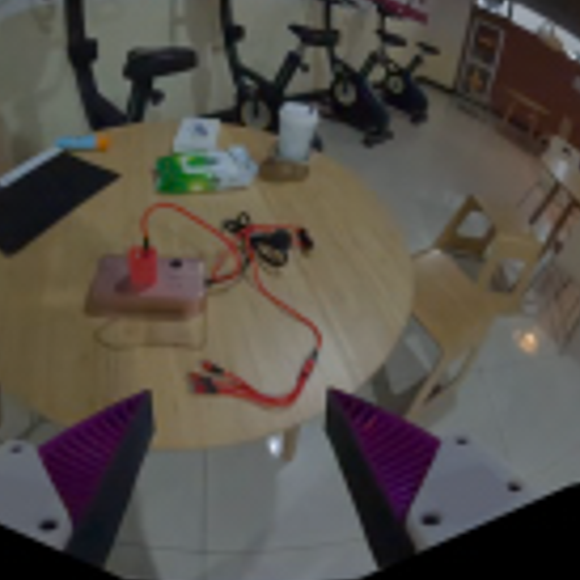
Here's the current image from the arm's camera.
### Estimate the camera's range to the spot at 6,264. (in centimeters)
Depth: 47.8 centimeters.

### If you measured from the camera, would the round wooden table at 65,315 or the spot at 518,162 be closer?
The round wooden table at 65,315 is in front.

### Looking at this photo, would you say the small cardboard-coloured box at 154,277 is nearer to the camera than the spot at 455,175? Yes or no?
Yes.

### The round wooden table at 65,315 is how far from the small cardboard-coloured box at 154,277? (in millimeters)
roughly 143 millimeters

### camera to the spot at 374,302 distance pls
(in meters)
The spot at 374,302 sits about 0.592 meters away.

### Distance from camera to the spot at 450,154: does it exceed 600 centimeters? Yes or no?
No.

